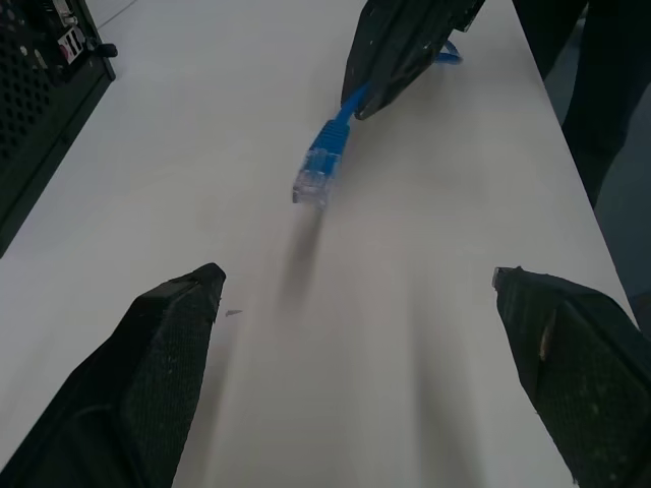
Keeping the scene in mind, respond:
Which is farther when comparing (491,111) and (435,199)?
(491,111)

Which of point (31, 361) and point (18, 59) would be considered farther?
point (18, 59)

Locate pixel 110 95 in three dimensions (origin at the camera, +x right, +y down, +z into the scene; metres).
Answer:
(-0.161, -0.113, 0.297)

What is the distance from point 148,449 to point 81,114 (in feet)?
0.907

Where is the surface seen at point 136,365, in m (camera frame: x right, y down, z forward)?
(-0.029, 0.018, 0.061)

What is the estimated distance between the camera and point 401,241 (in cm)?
19.0

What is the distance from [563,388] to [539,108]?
0.790 feet

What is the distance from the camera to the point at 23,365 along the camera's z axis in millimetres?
153

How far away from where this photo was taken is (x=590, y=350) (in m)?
0.066

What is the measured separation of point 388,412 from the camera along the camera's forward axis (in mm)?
138

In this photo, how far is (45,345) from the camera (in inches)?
6.23

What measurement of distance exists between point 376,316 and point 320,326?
0.076ft

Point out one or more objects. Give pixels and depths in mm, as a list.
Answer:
- plug (312, 179): 142 mm

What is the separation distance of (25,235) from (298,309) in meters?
0.150

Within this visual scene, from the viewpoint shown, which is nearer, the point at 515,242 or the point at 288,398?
the point at 288,398

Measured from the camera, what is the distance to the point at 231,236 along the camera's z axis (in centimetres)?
19.5

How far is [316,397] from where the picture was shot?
0.143 meters

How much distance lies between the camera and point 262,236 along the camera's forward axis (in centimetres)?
19.4
